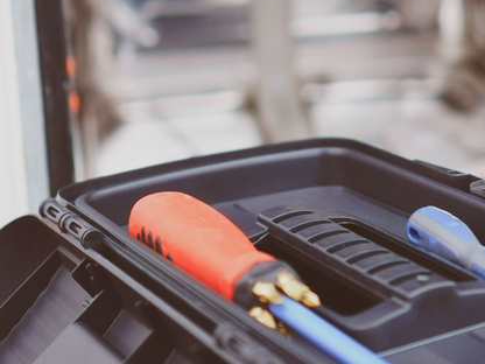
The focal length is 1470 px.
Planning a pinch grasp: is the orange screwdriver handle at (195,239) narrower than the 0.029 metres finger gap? No
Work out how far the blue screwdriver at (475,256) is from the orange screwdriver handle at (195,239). Close to 0.168 metres.
